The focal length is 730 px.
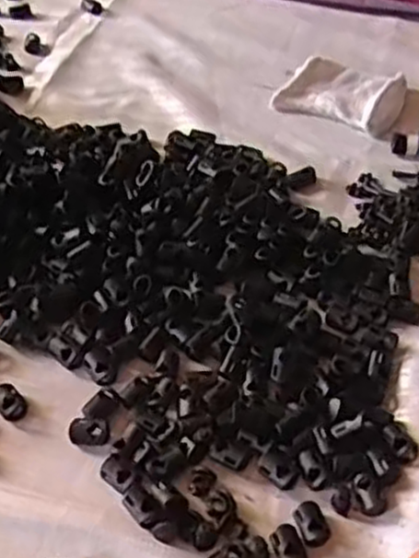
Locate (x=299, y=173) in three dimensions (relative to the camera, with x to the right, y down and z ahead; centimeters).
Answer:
(6.5, -7.4, 51.9)

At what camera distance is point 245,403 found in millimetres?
398

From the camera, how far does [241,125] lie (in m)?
0.57

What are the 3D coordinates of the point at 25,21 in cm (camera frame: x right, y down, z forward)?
(-16.5, -23.2, 69.5)

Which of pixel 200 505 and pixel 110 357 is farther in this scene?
pixel 110 357

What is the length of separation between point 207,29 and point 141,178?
24.3 centimetres

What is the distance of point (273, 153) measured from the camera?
21.57 inches

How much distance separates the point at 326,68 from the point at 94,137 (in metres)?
0.20

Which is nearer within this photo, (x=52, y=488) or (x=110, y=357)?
(x=52, y=488)

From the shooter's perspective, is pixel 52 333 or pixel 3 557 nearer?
pixel 3 557

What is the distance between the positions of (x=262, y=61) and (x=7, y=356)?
0.35 metres

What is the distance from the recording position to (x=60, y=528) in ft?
1.14

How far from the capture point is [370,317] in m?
0.42

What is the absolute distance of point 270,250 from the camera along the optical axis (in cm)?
45.5

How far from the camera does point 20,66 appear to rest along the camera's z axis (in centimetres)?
63.9

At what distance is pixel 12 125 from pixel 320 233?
244mm

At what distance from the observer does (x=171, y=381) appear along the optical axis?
402mm

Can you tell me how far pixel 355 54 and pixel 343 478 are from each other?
16.19 inches

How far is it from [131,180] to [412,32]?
316 mm

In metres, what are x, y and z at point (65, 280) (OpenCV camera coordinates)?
(-0.087, 0.001, 0.454)

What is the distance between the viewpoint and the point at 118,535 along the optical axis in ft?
1.13

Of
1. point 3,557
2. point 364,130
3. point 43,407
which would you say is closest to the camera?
point 3,557

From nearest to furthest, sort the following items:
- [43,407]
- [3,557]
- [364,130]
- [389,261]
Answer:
1. [3,557]
2. [43,407]
3. [389,261]
4. [364,130]
